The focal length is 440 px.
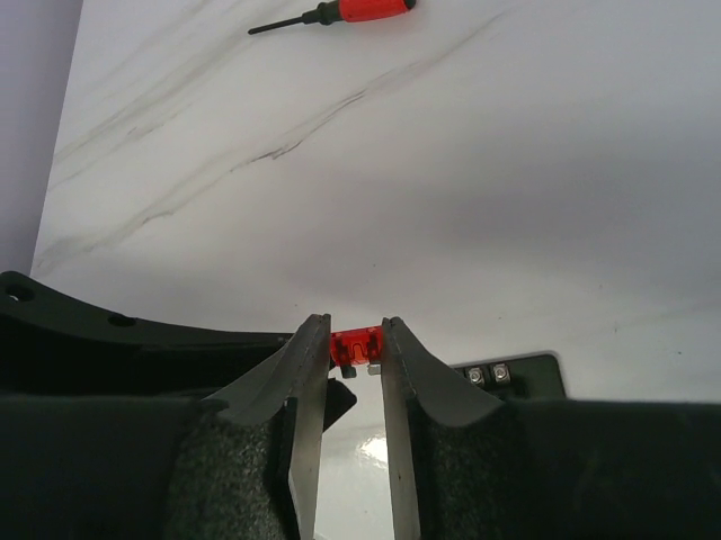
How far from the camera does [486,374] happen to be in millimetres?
257

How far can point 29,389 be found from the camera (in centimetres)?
13.3

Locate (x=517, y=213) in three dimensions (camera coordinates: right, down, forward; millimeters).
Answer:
(91, -36, 262)

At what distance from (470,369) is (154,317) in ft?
1.02

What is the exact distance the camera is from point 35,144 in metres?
0.57

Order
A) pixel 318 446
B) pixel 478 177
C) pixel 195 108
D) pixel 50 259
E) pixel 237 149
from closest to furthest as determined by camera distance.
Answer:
pixel 318 446 < pixel 478 177 < pixel 237 149 < pixel 195 108 < pixel 50 259

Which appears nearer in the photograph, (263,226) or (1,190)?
(263,226)

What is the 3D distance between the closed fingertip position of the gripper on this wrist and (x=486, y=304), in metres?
0.14

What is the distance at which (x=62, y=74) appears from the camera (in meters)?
0.58

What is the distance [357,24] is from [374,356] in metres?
0.28

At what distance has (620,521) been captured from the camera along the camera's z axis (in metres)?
0.03

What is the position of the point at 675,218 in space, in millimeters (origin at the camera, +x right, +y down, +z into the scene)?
(159, -28, 223)

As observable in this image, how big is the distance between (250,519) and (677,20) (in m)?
0.30

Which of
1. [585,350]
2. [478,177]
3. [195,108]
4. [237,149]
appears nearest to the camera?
[585,350]

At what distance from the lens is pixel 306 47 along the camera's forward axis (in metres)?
0.36

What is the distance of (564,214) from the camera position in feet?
0.82

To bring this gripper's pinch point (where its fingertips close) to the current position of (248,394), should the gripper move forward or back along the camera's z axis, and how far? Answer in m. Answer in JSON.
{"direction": "back", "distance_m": 0.068}

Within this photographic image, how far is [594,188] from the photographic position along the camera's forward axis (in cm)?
24.3

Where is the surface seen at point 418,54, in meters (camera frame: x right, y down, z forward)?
(0.038, -0.151, 0.304)

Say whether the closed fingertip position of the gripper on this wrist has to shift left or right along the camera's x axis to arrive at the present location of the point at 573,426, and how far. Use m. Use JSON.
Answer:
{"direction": "right", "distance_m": 0.021}

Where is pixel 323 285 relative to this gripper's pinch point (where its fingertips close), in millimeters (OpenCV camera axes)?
(-24, -9, 180)

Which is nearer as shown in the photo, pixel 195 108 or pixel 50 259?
pixel 195 108

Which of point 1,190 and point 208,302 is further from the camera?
point 1,190

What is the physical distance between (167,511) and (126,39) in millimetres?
595

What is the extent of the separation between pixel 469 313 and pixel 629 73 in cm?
15.9

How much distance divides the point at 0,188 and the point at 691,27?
27.90 inches

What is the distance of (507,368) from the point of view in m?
0.25
